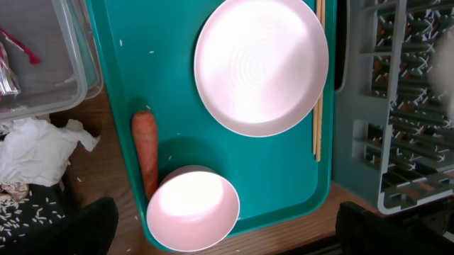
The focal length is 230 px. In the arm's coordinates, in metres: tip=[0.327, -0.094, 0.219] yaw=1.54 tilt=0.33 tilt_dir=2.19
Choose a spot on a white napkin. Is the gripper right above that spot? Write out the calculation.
White napkin: at (38, 144)
Going straight down, the gripper lands at: (182, 111)
Gap right in the image ≈ -0.141 m
Gap up in the image ≈ -0.015 m
Image right, in the arm's axes = (cos(yaw), sin(yaw)) = (cos(1.54), sin(1.54)) = (0.031, 1.000)
Image up, in the arm's axes = (-sin(yaw), cos(yaw)) = (-1.000, 0.031)
Move = gap right × image right + gap up × image up = -0.141 × (0.031, 1.000) + (-0.015) × (-1.000, 0.031) = (0.011, -0.141) m
Goal = tip + move = (0.327, -0.094) + (0.011, -0.141) = (0.338, -0.235) m
Length of the move = √(0.011² + (-0.141)²) = 0.141 m
Lined up (within 0.02 m)? 0.141 ≥ 0.02, so no
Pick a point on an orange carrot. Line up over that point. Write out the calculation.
Orange carrot: at (144, 127)
Going straight down, the gripper lands at: (182, 111)
Gap right in the image ≈ -0.047 m
Gap up in the image ≈ -0.011 m
Image right, in the arm's axes = (cos(yaw), sin(yaw)) = (cos(1.54), sin(1.54)) = (0.031, 1.000)
Image up, in the arm's axes = (-sin(yaw), cos(yaw)) = (-1.000, 0.031)
Move = gap right × image right + gap up × image up = -0.047 × (0.031, 1.000) + (-0.011) × (-1.000, 0.031) = (0.010, -0.047) m
Goal = tip + move = (0.327, -0.094) + (0.010, -0.047) = (0.337, -0.141) m
Length of the move = √(0.010² + (-0.047)²) = 0.048 m
Lined up to begin with (within 0.02 m)? 0.048 ≥ 0.02, so no
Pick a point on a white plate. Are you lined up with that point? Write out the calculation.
White plate: at (260, 60)
Going straight down, the gripper lands at: (182, 111)
Gap right in the image ≈ 0.105 m
Gap up in the image ≈ 0.066 m
Image right, in the arm's axes = (cos(yaw), sin(yaw)) = (cos(1.54), sin(1.54)) = (0.031, 1.000)
Image up, in the arm's axes = (-sin(yaw), cos(yaw)) = (-1.000, 0.031)
Move = gap right × image right + gap up × image up = 0.105 × (0.031, 1.000) + 0.066 × (-1.000, 0.031) = (-0.063, 0.107) m
Goal = tip + move = (0.327, -0.094) + (-0.063, 0.107) = (0.264, 0.013) m
Length of the move = √((-0.063)² + 0.107²) = 0.124 m
Lined up (within 0.02 m)? 0.124 ≥ 0.02, so no
